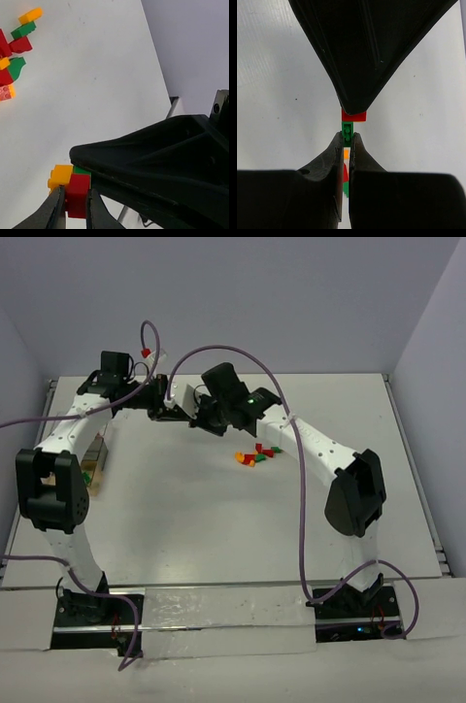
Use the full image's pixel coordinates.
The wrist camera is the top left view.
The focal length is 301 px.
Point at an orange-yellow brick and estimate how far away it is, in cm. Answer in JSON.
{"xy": [60, 175], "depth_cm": 15.2}
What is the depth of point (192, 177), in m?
0.159
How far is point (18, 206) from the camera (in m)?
0.387
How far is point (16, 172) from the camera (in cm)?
38.3
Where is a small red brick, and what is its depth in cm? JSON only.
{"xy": [78, 194], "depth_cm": 14.2}
